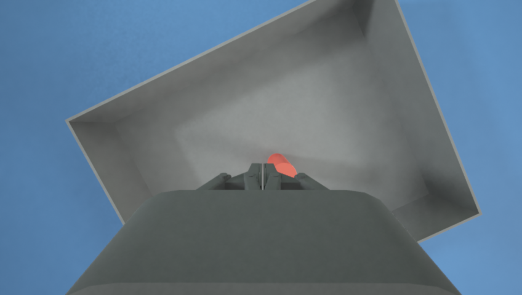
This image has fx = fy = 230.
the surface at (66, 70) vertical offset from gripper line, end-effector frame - 0.06 m up
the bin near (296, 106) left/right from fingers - 0.04 m to the right
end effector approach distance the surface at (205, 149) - 0.11 m
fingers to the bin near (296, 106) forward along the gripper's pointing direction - 0.12 m
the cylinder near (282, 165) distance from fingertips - 0.04 m
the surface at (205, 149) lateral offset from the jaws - 0.06 m to the left
